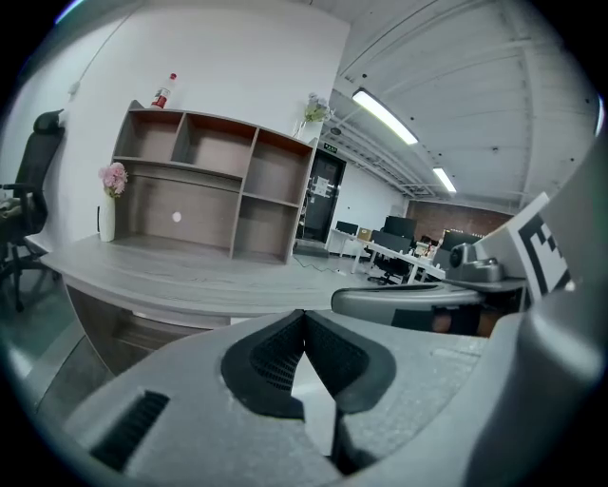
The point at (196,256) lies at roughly 480 mm from the camera.
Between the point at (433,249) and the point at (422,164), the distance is 2469 mm.
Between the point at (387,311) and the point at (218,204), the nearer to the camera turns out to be the point at (387,311).
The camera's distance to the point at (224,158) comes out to 563 mm.
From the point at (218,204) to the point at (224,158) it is 215 mm.
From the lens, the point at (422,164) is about 2739 mm away.
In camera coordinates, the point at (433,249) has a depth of 1726 mm.
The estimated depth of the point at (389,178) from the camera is 3990 mm.
